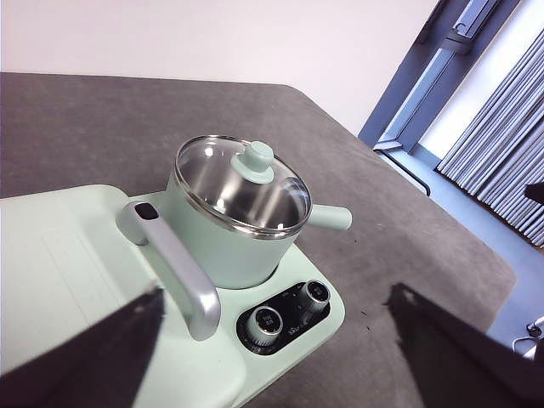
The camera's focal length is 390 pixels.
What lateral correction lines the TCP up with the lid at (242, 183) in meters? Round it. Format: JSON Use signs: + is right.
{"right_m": -0.04}
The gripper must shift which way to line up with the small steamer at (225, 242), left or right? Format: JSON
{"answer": "left"}
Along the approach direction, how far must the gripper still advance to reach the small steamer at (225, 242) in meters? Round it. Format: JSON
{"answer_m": 0.23}
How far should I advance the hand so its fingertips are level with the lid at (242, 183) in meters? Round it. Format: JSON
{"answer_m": 0.28}
